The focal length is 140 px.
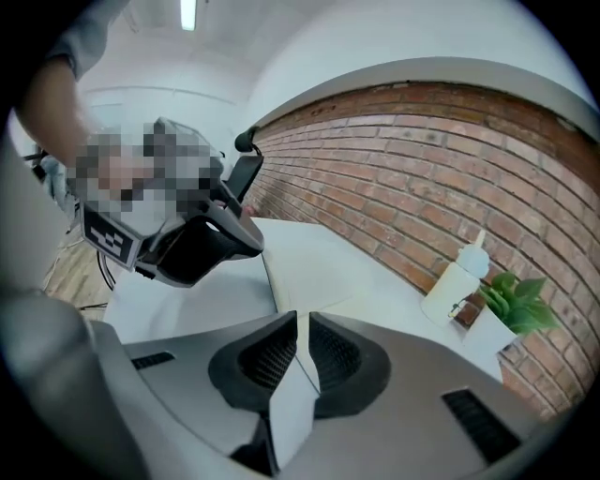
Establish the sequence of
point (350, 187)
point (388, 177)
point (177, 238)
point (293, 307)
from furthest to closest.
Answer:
point (350, 187)
point (388, 177)
point (293, 307)
point (177, 238)

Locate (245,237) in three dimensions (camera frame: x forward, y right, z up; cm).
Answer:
(16.2, -6.6, 0.3)

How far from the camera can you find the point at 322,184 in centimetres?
68.6

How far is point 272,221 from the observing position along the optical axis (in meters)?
0.501

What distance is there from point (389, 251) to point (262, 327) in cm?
47.6

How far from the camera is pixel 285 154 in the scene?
1.011 metres

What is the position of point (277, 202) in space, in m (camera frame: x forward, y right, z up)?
(1.073, -0.185, 0.293)

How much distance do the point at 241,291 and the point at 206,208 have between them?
12.6 centimetres

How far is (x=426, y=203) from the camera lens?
0.334 m

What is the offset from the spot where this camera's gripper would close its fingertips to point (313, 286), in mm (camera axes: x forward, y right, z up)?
(143, 31, -32)

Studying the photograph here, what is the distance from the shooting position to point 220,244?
0.506ft

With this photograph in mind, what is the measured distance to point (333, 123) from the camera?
0.630 m

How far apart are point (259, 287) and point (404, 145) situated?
61.1 cm

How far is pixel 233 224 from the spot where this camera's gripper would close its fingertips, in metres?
0.105

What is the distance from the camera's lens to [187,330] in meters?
0.112

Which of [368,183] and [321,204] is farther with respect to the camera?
[321,204]

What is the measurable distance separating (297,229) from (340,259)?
200mm

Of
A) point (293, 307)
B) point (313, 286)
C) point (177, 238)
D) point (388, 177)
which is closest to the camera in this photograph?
point (177, 238)

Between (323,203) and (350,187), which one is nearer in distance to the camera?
(350,187)

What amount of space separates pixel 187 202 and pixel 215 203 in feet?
0.102

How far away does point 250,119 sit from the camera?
1567mm

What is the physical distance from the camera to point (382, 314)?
225 mm

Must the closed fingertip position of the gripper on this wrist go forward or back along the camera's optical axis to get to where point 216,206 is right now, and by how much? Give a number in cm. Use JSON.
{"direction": "forward", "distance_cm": 2.3}

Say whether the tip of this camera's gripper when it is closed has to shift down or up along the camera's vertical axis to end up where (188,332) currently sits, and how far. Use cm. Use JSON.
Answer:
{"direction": "down", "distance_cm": 4.6}

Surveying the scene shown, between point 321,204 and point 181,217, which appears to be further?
point 321,204

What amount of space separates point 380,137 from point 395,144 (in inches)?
3.09

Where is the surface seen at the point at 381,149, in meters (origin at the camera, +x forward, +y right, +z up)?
(0.441, 0.308, 0.348)
